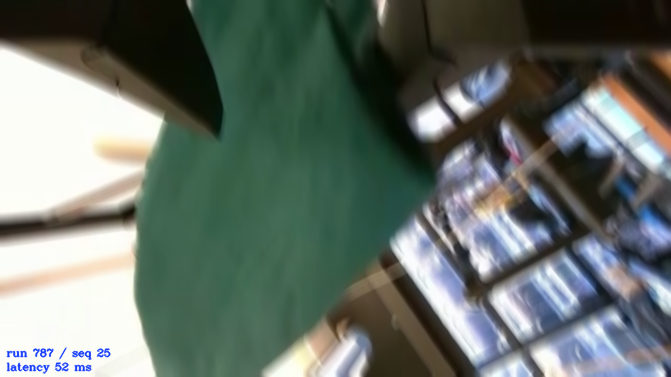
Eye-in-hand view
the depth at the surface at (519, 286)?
Roughly 10.0 ft.
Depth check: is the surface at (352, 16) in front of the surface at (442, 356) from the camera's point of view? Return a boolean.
true
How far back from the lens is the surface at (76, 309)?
Looks like 7.3 ft.
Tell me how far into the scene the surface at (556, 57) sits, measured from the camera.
It's 1.9 ft away.
